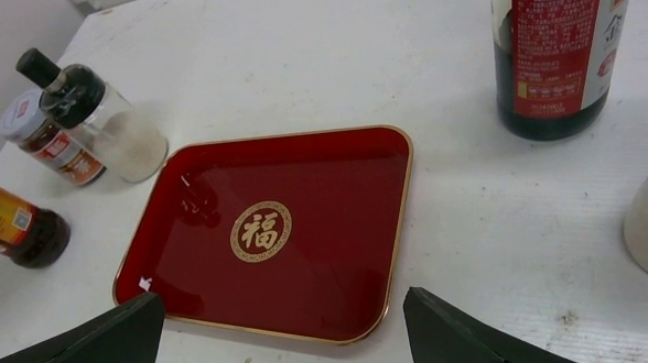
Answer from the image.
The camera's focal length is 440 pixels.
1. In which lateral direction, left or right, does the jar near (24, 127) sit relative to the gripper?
Left
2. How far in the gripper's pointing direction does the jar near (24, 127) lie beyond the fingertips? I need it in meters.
About 0.275 meters
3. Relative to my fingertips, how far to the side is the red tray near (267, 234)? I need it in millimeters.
18 millimeters left
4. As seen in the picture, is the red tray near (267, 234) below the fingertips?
No
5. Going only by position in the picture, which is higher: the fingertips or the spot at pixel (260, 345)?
The fingertips
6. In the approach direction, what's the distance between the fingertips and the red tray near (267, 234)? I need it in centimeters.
About 14.7 centimeters
